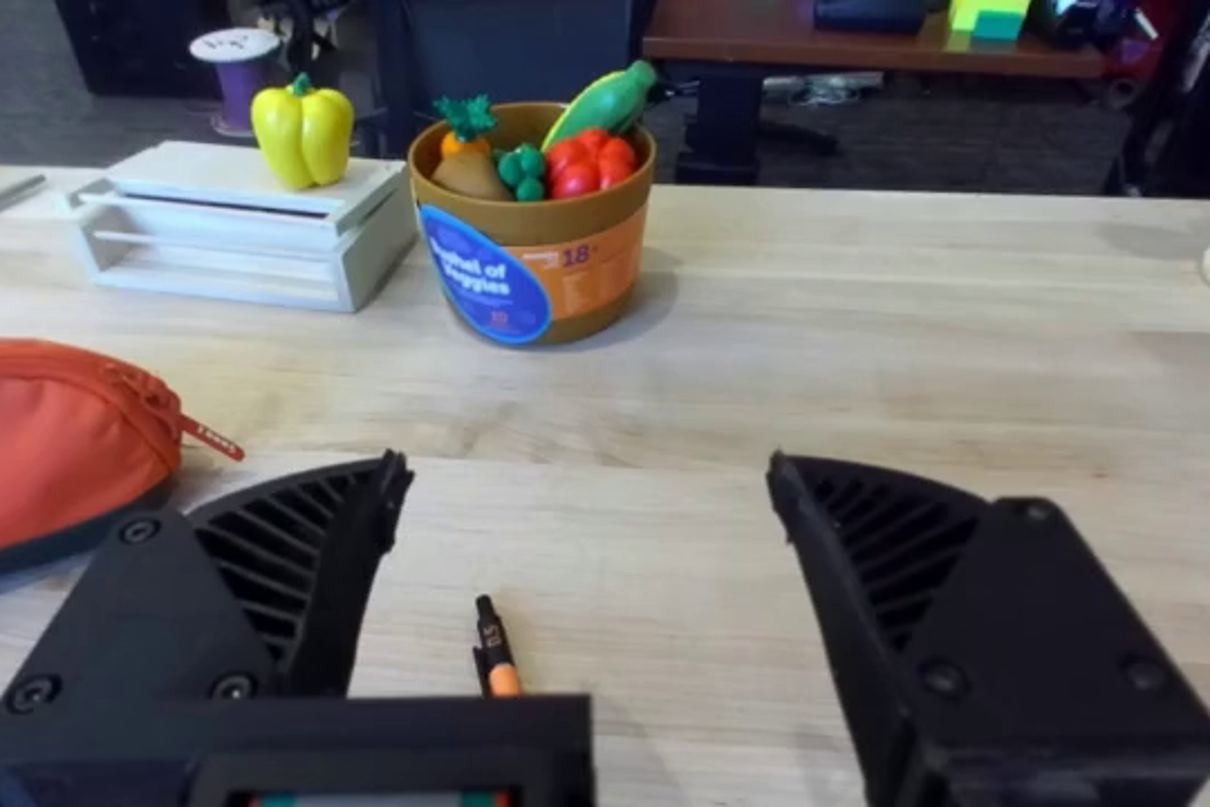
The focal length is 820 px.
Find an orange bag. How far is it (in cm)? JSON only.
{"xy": [16, 429], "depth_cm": 33.4}
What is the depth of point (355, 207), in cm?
50.0
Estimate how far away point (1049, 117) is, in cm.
313.9
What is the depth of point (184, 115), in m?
3.357
